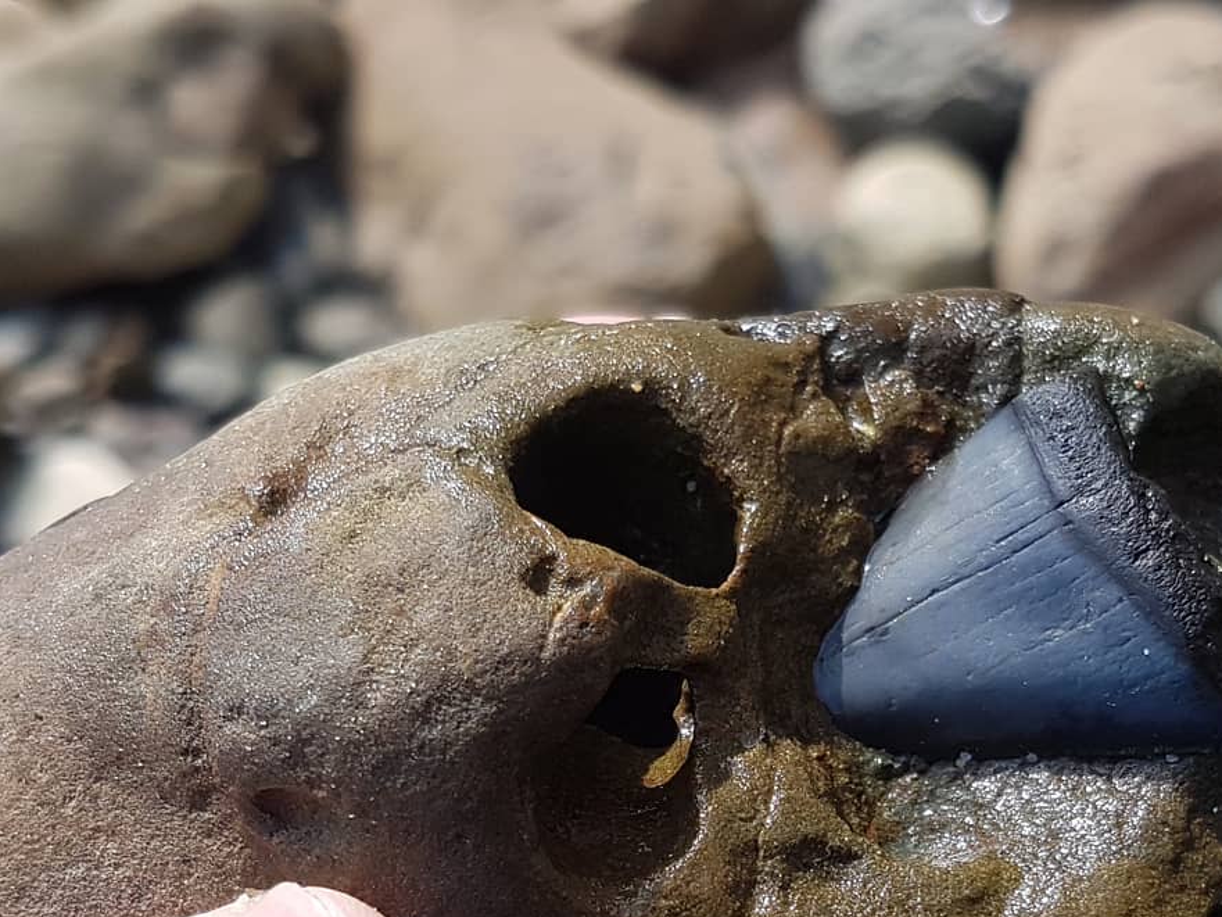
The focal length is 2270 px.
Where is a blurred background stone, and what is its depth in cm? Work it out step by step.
Location: (909, 222)
Edge pixels: (824, 294), (979, 171)
Apparent size = sqrt((979 - 824)^2 + (294 - 171)^2) = 198 px
Physical size ≈ 3.1 cm
Depth = focal length * physical size / apparent size = 2270 * 3.1 / 198 = 35.5 cm
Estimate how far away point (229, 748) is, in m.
0.168
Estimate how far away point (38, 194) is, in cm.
34.0
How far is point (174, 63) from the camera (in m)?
0.358
